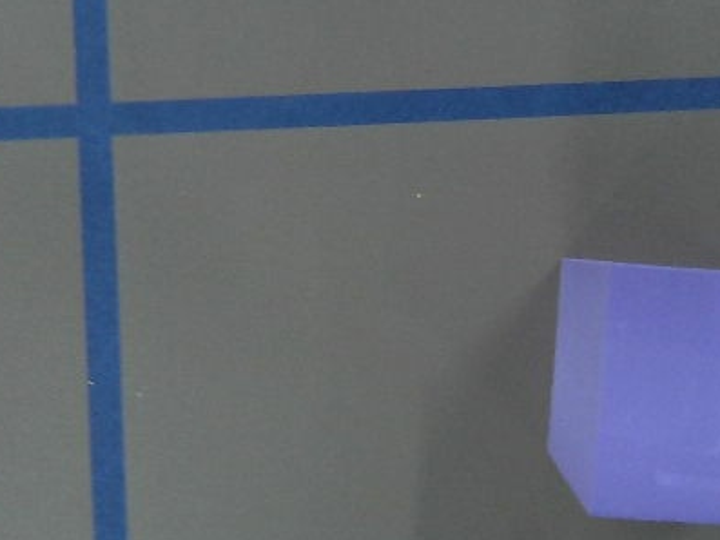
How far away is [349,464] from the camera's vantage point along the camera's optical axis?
0.27 meters

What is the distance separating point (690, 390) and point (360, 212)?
0.377ft

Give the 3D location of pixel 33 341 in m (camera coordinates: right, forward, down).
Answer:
(-0.102, 0.277, 0.022)

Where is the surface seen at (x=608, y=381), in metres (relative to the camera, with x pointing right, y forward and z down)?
(0.063, 0.209, 0.028)

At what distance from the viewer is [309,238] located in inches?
10.63

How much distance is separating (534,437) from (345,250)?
86 mm

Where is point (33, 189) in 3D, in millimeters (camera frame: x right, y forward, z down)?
(-102, 274, -26)

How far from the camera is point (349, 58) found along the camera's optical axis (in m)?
0.27

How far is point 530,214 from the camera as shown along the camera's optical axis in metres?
0.27

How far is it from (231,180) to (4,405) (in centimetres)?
10.1

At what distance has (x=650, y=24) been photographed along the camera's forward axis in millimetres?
260

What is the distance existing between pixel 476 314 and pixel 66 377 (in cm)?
13.1

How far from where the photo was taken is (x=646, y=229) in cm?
26.3

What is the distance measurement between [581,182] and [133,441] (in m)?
0.17

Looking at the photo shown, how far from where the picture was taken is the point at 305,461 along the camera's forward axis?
10.78 inches

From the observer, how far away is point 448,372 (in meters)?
0.27

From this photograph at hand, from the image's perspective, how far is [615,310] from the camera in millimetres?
208

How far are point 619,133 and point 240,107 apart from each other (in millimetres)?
121
